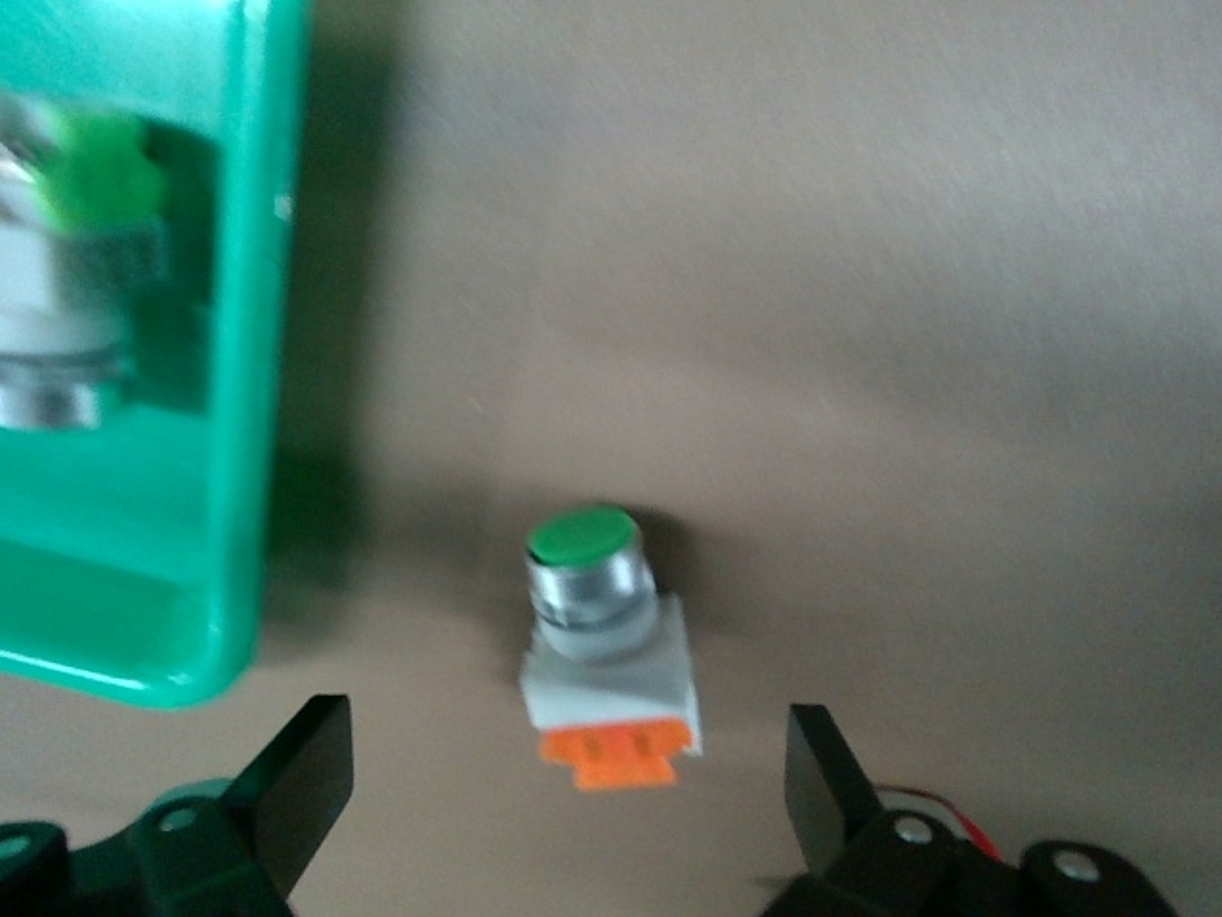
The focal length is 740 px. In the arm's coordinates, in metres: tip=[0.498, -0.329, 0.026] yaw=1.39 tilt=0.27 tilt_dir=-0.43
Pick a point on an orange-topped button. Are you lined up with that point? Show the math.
Orange-topped button: pixel (617, 755)
Spot straight below the gripper: (574, 727)
Offset right in the picture ≈ 0.010 m
Offset up in the picture ≈ -0.009 m
Picture right, in the arm's axes = (cos(yaw), sin(yaw)) = (cos(1.39), sin(1.39)) = (0.180, 0.984)
Picture up, in the arm's axes = (-sin(yaw), cos(yaw)) = (-0.984, 0.180)
Move = offset right × picture right + offset up × picture up = 0.010 × (0.180, 0.984) + (-0.009) × (-0.984, 0.180) = (0.011, 0.008) m
Goal = tip + move = (0.498, -0.329) + (0.011, 0.008) = (0.509, -0.321) m
Length of the move = √(0.011² + 0.008²) = 0.014 m
Lined up (within 0.02 m)? 0.014 < 0.02, so yes
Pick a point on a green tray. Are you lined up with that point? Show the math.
Green tray: pixel (128, 516)
Spot straight below the gripper: (574, 727)
Offset right in the picture ≈ -0.117 m
Offset up in the picture ≈ 0.040 m
Picture right, in the arm's axes = (cos(yaw), sin(yaw)) = (cos(1.39), sin(1.39)) = (0.180, 0.984)
Picture up, in the arm's axes = (-sin(yaw), cos(yaw)) = (-0.984, 0.180)
Move = offset right × picture right + offset up × picture up = -0.117 × (0.180, 0.984) + 0.040 × (-0.984, 0.180) = (-0.060, -0.108) m
Goal = tip + move = (0.498, -0.329) + (-0.060, -0.108) = (0.438, -0.437) m
Length of the move = √((-0.060)² + (-0.108)²) = 0.124 m
Lined up (within 0.02 m)? 0.124 ≥ 0.02, so no
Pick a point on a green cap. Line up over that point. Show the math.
Green cap: pixel (583, 535)
Spot straight below the gripper: (574, 727)
Offset right in the picture ≈ 0.002 m
Offset up in the picture ≈ 0.043 m
Picture right, in the arm's axes = (cos(yaw), sin(yaw)) = (cos(1.39), sin(1.39)) = (0.180, 0.984)
Picture up, in the arm's axes = (-sin(yaw), cos(yaw)) = (-0.984, 0.180)
Move = offset right × picture right + offset up × picture up = 0.002 × (0.180, 0.984) + 0.043 × (-0.984, 0.180) = (-0.042, 0.010) m
Goal = tip + move = (0.498, -0.329) + (-0.042, 0.010) = (0.456, -0.319) m
Length of the move = √((-0.042)² + 0.010²) = 0.043 m
Lined up before moving (within 0.02 m)? 0.043 ≥ 0.02, so no
